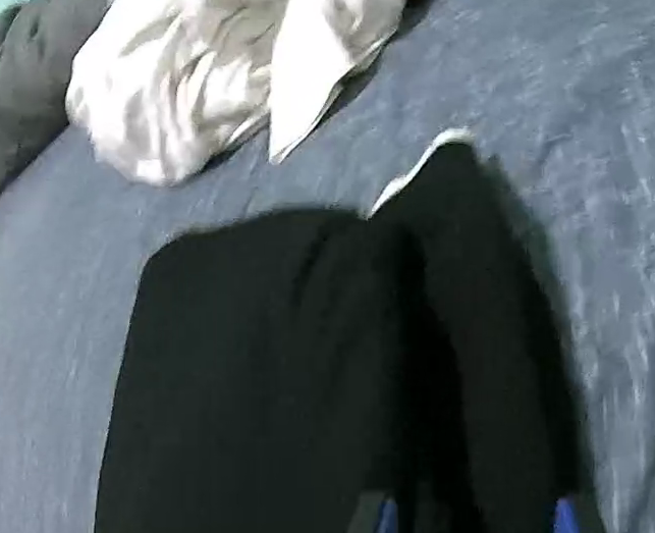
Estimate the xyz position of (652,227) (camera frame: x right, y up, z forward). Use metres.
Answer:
(0.114, 0.016, 0.201)

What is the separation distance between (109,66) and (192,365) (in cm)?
29.2

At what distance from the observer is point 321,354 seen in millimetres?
228

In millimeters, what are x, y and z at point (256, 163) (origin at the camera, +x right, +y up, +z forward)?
(-50, 70, 426)

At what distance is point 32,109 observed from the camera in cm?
86.3

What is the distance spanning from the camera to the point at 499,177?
10.45 inches

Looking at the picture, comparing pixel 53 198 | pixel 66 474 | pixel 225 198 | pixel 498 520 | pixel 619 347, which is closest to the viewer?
pixel 498 520

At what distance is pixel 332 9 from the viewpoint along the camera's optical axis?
15.33 inches

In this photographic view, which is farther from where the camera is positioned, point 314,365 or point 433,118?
point 433,118

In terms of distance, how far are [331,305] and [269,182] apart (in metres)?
0.18

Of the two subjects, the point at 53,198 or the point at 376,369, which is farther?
the point at 53,198

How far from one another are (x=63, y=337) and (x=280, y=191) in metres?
0.23

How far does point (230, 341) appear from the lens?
26.7 centimetres

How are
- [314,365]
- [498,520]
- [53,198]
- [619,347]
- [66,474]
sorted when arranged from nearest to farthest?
[498,520], [619,347], [314,365], [66,474], [53,198]

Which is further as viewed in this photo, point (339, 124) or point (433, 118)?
point (339, 124)

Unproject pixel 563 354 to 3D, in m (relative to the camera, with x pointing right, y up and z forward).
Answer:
(0.078, -0.029, 0.197)

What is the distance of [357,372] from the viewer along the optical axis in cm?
21.1

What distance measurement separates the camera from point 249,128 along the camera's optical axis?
0.45m

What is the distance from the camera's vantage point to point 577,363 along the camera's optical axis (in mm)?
192

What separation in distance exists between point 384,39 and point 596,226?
244mm

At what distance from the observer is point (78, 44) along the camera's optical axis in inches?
31.36

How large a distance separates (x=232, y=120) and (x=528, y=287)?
0.992ft

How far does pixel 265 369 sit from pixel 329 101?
8.32 inches
